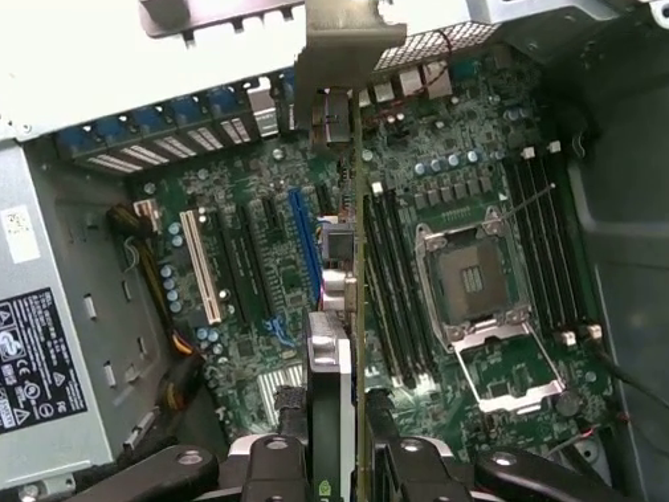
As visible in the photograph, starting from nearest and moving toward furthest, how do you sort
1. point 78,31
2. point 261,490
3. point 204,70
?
point 261,490 < point 204,70 < point 78,31

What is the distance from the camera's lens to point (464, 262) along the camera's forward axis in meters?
0.407

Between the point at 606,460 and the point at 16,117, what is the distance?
49.1 centimetres

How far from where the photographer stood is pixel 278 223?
1.293 ft

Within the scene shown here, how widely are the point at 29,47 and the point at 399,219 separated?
1.045 ft

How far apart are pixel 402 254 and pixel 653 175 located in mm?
169

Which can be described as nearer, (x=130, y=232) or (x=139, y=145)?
(x=139, y=145)

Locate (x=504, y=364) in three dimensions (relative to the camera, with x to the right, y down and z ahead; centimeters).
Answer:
(13.2, 8.9, 41.6)

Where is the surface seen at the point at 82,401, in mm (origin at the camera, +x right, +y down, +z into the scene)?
(-124, 75, 250)

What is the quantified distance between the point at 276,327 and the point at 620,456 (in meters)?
0.302

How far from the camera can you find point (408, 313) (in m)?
0.405

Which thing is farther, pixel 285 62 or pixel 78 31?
pixel 78 31

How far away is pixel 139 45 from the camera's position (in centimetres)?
39.8

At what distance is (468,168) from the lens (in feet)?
1.325

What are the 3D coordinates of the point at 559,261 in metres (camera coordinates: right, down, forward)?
(0.174, 0.008, 0.413)

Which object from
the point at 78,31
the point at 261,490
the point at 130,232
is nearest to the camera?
the point at 261,490

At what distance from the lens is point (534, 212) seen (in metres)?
0.409

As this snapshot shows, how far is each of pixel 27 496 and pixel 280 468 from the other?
22.2 cm

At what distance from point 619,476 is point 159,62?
0.465 meters

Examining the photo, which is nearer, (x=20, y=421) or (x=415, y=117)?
(x=20, y=421)

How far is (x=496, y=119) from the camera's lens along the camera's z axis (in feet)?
1.327

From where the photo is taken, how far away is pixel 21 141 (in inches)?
9.46

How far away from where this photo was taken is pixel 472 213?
0.406 m
